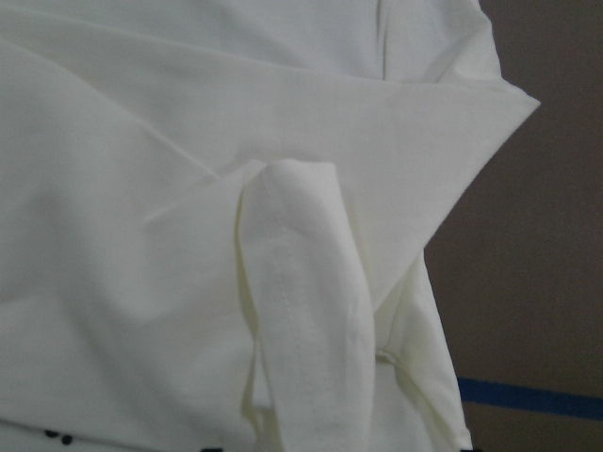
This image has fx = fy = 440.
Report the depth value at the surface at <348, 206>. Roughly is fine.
around 188 mm

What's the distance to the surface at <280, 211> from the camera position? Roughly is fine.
around 170 mm

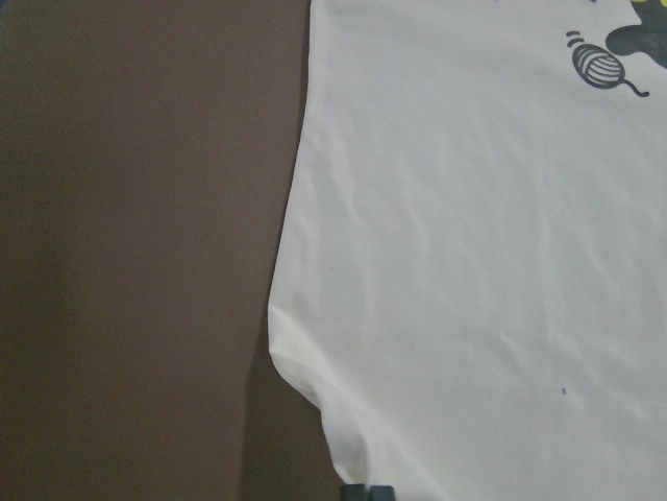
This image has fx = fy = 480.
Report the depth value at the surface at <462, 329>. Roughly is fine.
around 220 mm

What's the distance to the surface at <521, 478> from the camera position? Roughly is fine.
around 206 mm

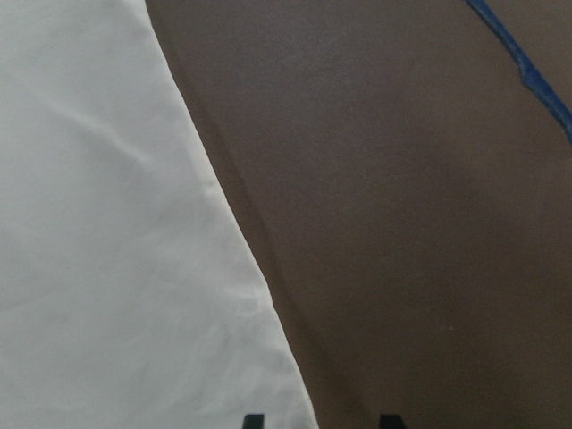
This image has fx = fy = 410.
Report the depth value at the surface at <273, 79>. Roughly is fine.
around 216 mm

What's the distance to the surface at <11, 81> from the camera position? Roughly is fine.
around 240 mm

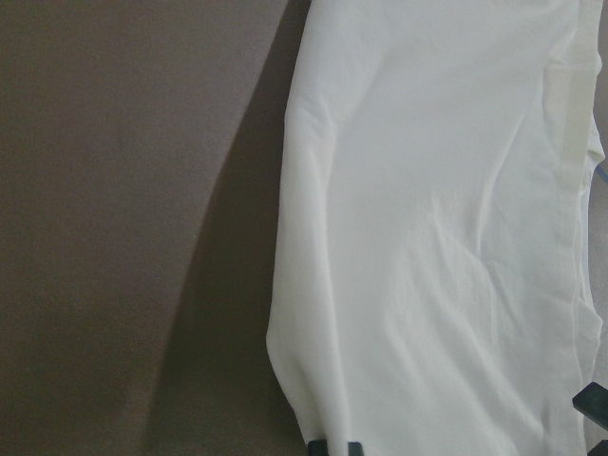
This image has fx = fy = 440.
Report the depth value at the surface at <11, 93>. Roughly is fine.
around 144 mm

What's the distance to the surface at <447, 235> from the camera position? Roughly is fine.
around 263 mm

